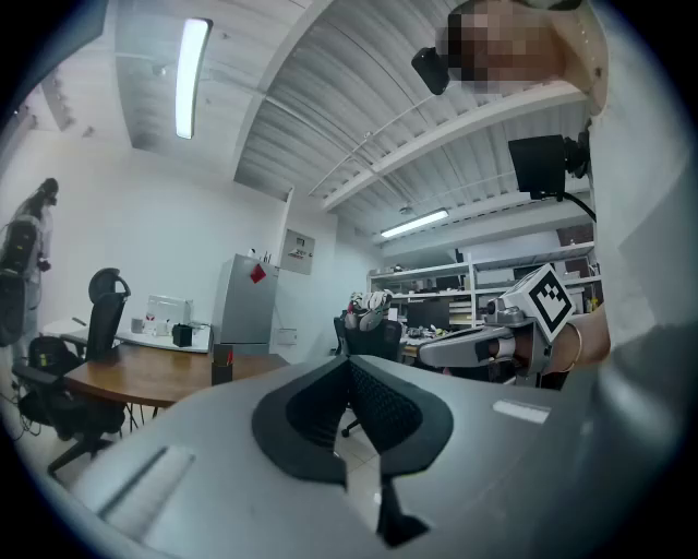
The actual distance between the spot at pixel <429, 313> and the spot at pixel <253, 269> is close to 2.3 m.
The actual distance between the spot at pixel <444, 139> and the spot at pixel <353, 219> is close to 2.3 m.
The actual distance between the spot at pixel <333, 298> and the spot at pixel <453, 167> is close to 2.7 m.
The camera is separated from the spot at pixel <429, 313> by 2.2 m.
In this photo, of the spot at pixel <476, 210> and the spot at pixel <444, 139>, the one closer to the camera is the spot at pixel <444, 139>.
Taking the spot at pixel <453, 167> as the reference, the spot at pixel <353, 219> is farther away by 1.6 m.
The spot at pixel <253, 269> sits 1.5 m from the camera.
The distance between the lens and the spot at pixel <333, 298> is 2.9 m.
